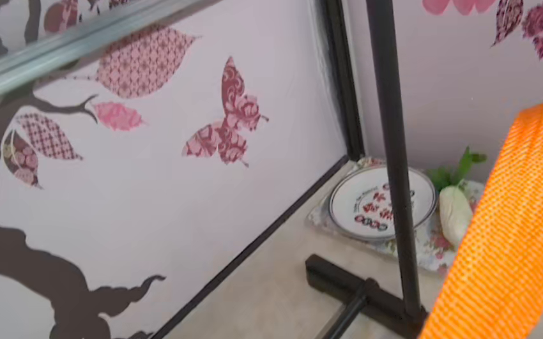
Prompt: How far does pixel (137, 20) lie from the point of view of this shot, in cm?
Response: 59.1 cm or so.

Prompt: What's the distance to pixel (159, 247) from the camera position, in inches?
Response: Roughly 28.2 in from the viewpoint.

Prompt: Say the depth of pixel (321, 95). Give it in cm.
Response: It's about 92.9 cm away.

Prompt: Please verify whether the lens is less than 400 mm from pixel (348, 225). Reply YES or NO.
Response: NO

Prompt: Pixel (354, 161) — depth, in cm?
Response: It's 100.2 cm away.

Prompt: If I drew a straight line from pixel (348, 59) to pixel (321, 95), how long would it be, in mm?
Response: Looks like 92 mm.

